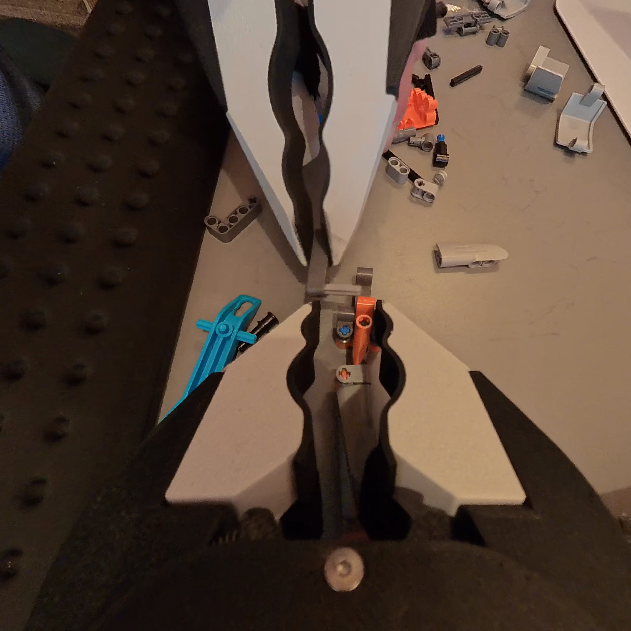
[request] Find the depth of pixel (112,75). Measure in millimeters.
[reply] Depth: 217 mm.
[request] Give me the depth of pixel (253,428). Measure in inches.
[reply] It's about 3.0 in away.
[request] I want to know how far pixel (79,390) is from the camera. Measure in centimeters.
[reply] Its depth is about 14.1 cm.
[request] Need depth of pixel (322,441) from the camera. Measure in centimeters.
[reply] Roughly 15.0 cm.
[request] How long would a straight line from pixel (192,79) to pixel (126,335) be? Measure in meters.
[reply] About 0.161 m apart.
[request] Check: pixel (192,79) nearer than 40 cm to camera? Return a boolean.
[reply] true
